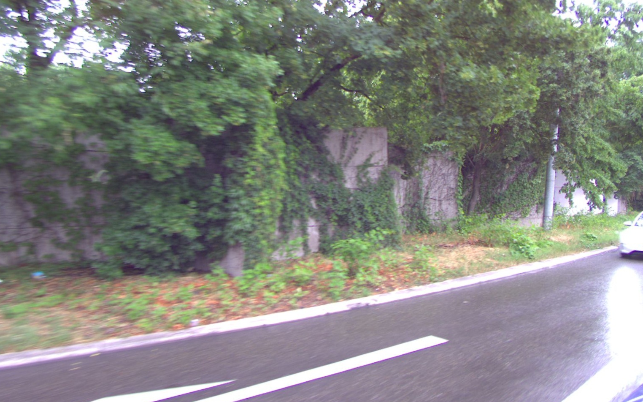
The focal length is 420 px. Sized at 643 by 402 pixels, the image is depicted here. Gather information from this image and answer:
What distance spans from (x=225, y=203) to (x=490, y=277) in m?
5.58

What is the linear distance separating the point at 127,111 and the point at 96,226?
2585 mm

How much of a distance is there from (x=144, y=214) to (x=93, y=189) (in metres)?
2.90

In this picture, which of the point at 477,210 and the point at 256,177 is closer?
the point at 256,177

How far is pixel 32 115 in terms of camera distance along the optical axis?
4742 millimetres

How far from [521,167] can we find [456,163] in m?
5.40

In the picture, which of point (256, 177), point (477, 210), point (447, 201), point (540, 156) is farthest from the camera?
point (540, 156)

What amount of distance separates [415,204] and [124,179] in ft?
31.9

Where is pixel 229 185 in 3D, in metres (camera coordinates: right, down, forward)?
(-1.55, -0.26, 6.92)

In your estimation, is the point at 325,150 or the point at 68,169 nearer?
the point at 68,169

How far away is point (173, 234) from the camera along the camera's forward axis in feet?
24.2

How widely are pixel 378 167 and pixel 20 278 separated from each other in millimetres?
8092

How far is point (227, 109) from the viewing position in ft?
20.1

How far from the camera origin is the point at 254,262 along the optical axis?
7.21m

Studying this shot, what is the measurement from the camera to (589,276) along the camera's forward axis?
30.5 ft

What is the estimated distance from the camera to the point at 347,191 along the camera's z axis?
1062cm

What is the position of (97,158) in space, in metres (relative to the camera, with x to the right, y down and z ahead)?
(-4.65, -0.84, 8.38)

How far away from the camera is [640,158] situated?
1134 inches

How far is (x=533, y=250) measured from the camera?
36.7ft

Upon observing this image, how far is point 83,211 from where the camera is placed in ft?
27.3

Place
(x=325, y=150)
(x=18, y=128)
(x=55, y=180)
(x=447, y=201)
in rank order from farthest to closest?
(x=447, y=201), (x=325, y=150), (x=55, y=180), (x=18, y=128)

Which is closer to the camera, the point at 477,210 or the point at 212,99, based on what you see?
the point at 212,99

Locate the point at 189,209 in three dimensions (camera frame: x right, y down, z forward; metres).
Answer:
(-2.11, 0.12, 6.56)
